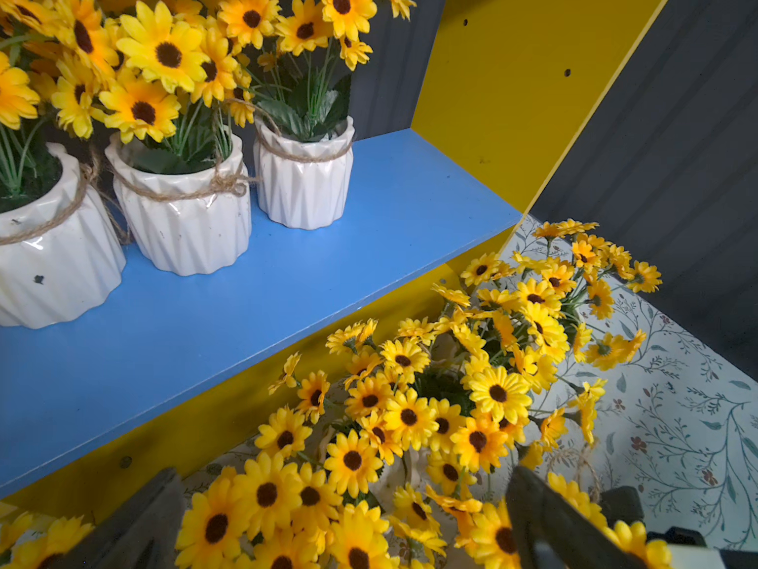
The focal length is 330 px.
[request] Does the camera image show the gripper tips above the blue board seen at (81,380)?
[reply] no
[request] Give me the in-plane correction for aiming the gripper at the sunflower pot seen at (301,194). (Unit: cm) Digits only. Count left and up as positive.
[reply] (3.5, 3.1)
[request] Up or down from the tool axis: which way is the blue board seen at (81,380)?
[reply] down
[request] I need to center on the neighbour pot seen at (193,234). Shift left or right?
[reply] left
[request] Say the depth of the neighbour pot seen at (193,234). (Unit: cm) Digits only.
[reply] 23.4
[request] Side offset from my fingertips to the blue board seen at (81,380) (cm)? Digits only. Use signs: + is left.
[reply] 16.1
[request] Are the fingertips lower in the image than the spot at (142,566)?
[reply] no
